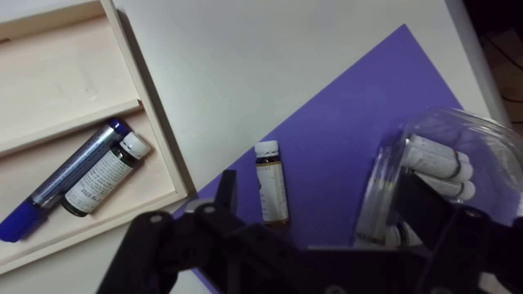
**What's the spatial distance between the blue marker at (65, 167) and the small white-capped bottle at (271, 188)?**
Around 6.7 in.

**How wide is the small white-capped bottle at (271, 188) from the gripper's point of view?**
About 0.9 in.

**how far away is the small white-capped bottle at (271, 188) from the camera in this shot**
It's roughly 10.7 in from the lens.

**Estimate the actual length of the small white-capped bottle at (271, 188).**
Maybe 3.0 in.

